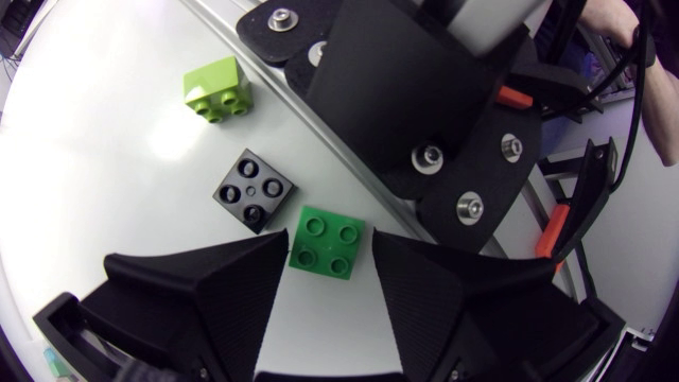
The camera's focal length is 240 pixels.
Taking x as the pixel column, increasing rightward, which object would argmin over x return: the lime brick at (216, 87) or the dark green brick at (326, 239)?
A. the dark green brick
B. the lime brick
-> B
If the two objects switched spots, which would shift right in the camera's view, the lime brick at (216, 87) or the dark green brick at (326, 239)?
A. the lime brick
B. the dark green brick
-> A
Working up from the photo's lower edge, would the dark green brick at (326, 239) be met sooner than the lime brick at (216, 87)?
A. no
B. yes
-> B
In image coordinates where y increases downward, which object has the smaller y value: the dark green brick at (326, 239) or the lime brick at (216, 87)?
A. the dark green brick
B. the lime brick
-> B
